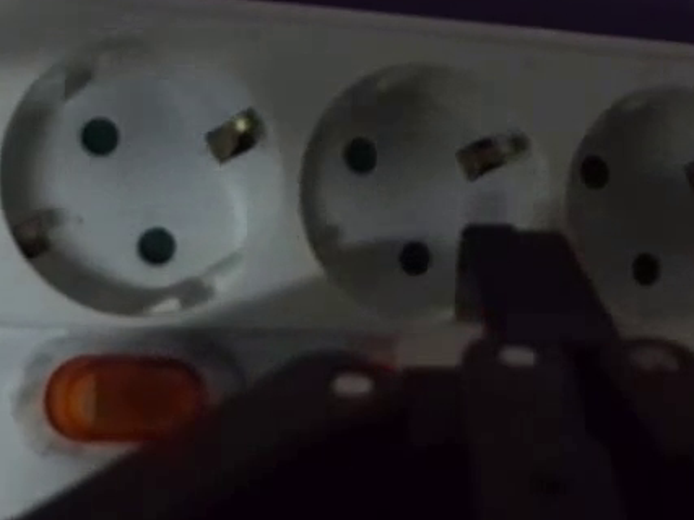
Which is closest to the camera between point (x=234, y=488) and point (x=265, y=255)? point (x=234, y=488)
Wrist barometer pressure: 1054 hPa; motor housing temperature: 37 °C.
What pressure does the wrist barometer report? 1054 hPa.
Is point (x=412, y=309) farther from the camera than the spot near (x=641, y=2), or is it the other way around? spot near (x=641, y=2)
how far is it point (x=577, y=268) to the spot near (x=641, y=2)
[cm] 9.6
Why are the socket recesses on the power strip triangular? They are not triangular; they are round.
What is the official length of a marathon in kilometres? 42.195 kilometres.
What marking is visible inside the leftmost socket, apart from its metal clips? It has two dark round holes set into its pale face.
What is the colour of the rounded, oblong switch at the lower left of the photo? The oblong switch is orange.
